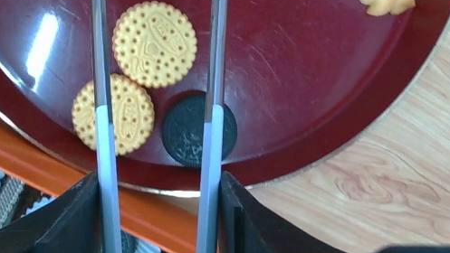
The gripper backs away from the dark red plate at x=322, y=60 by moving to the left.
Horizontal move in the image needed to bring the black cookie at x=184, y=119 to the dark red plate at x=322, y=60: right.
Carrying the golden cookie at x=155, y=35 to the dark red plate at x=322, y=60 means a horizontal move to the right in the frame.
